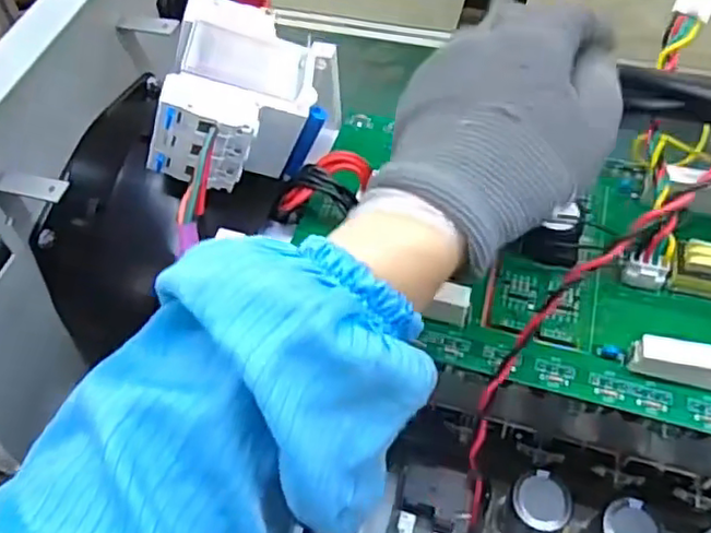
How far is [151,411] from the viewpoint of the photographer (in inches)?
8.96

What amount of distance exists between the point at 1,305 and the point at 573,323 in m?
0.279

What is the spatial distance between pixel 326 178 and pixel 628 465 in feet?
0.720

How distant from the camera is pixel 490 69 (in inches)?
10.31

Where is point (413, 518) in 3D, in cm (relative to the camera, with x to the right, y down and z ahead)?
(3.2, 13.9, 39.9)

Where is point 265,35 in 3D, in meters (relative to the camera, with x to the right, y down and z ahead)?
(-0.045, -0.116, 0.334)

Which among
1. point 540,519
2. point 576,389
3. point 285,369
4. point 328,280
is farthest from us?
point 540,519

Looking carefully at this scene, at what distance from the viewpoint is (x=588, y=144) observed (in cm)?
25.4

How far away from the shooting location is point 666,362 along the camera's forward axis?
0.296 meters

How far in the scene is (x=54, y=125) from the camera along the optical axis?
0.339 m

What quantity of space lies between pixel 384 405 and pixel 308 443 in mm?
30

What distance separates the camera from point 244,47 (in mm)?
323

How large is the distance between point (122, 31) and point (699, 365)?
13.41 inches

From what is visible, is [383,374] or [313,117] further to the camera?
[313,117]

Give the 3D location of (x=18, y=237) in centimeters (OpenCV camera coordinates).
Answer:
(-17.1, -1.5, 34.1)

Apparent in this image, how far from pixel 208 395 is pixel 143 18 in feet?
0.862

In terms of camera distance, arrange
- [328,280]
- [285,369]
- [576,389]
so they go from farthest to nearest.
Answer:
1. [576,389]
2. [328,280]
3. [285,369]

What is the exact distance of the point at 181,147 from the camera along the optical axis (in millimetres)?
316

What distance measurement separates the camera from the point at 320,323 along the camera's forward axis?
0.690 ft

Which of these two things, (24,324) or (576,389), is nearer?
(576,389)

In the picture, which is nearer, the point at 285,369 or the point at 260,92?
the point at 285,369

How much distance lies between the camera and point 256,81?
0.311 m
